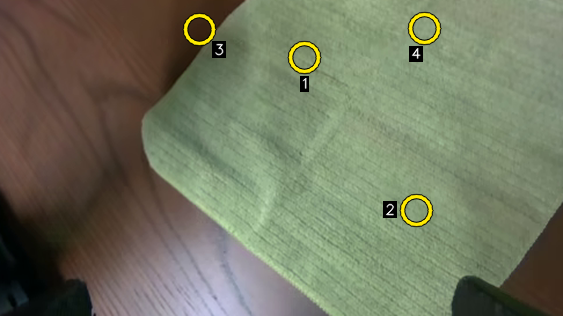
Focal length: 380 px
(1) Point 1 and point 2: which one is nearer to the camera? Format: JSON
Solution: {"answer": "point 2"}
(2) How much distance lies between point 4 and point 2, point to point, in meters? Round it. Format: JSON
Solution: {"answer_m": 0.14}
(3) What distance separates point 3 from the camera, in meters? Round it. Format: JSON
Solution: {"answer_m": 0.37}
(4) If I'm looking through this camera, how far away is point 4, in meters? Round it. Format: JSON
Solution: {"answer_m": 0.30}
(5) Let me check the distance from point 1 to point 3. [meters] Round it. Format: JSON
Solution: {"answer_m": 0.12}
